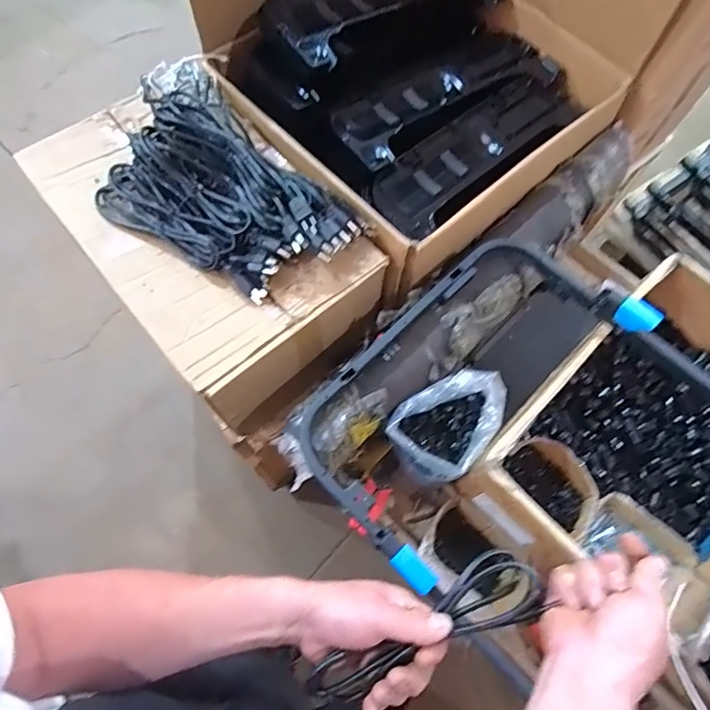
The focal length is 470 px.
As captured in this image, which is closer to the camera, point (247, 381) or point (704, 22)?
point (247, 381)

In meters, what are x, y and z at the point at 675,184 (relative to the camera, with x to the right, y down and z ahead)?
(1.090, -0.577, 1.618)

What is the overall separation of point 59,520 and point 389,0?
1.52m

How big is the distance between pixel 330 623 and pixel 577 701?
0.665 feet

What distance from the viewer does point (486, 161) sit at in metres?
0.86

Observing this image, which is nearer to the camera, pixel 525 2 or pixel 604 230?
pixel 525 2

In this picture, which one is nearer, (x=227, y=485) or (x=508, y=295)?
(x=508, y=295)

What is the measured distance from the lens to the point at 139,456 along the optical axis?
1509 mm

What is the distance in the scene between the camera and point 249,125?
81.1cm

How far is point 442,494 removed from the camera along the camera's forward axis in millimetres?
842

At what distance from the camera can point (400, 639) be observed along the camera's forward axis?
0.41 m

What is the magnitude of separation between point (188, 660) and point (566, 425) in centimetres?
69.0

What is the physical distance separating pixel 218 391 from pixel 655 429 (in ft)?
2.46

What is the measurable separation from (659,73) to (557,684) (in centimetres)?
95.5

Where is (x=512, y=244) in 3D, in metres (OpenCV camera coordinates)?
(0.258, -0.180, 0.775)

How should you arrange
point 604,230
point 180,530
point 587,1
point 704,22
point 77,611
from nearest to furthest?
point 77,611, point 704,22, point 587,1, point 180,530, point 604,230

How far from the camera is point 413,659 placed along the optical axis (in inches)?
16.15

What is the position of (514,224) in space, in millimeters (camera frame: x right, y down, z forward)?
(273, -223, 813)

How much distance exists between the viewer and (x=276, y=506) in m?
1.37

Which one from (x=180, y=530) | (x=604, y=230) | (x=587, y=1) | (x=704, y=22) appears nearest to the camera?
(x=704, y=22)

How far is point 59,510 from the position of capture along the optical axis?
1.39 m

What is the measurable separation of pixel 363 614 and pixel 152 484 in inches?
47.45

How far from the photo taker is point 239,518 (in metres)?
1.37
